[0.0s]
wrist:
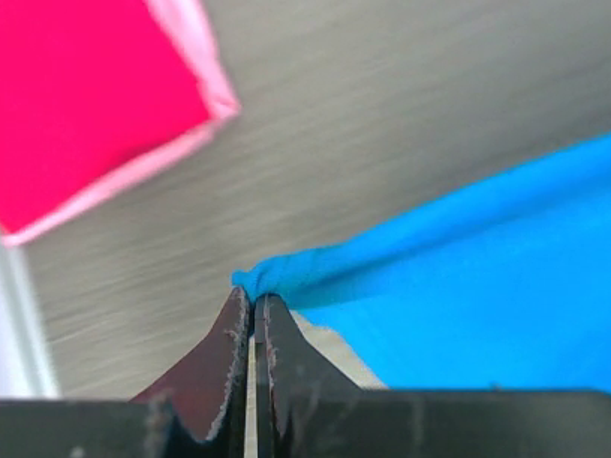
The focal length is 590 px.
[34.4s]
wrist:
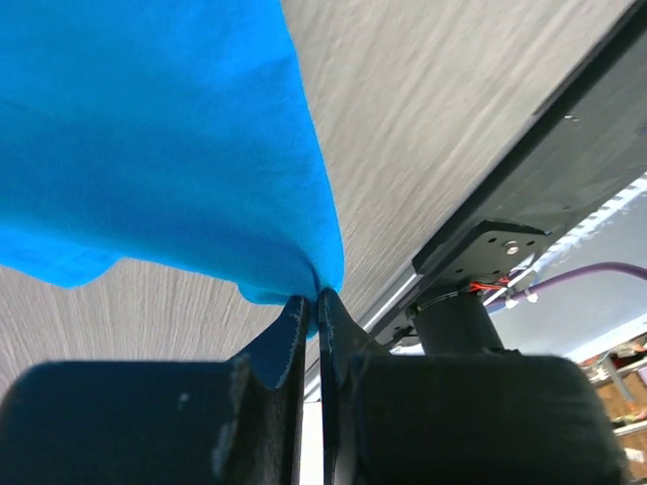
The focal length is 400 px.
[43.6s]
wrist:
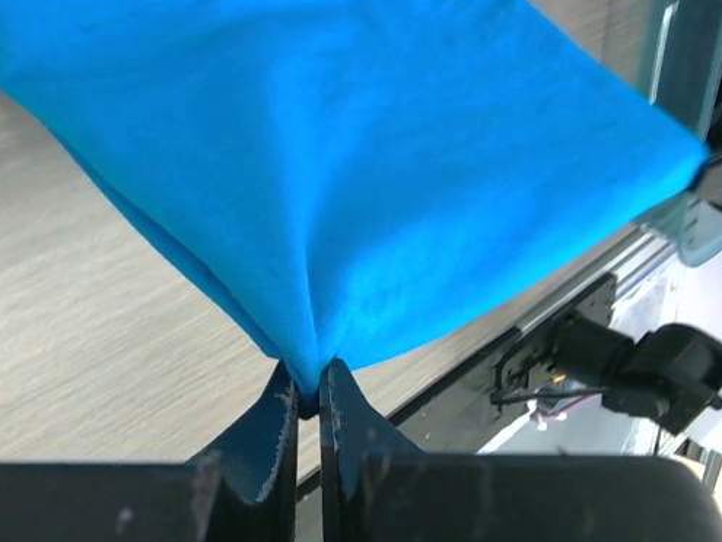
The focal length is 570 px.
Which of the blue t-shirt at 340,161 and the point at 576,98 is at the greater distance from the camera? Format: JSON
{"value": "point at 576,98"}
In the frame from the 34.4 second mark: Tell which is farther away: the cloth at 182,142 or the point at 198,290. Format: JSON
{"value": "point at 198,290"}
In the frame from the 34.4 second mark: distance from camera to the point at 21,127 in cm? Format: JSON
{"value_cm": 13.1}
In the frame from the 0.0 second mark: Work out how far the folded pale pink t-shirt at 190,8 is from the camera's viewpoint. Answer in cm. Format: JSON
{"value_cm": 51.9}
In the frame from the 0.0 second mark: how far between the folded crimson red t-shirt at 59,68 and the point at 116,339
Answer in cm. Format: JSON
{"value_cm": 23.5}
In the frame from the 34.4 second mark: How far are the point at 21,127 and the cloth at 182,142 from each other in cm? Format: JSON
{"value_cm": 5.1}
